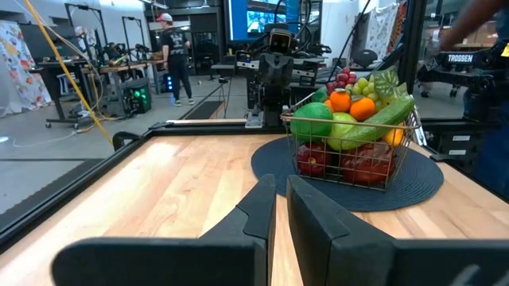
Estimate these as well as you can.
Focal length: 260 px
1. How wide is the orange @ (339,98), for grasping purposes? (in centimetres) No need to be exact. Write numbers in words.
Four centimetres
2. What is the distance between the camera and the orange @ (339,98)? (in centimetres) No need to be exact. Write numbers in words.
Forty-eight centimetres
3. I need the actual distance from the produce @ (306,129) to the cucumber @ (393,114), not the on-screen one. (in centimetres) No need to be exact. Write numbers in words.
Fifteen centimetres
4. Let me know the depth of the cucumber @ (393,114). (in centimetres) No need to be exact. Write numbers in words.
Forty-three centimetres
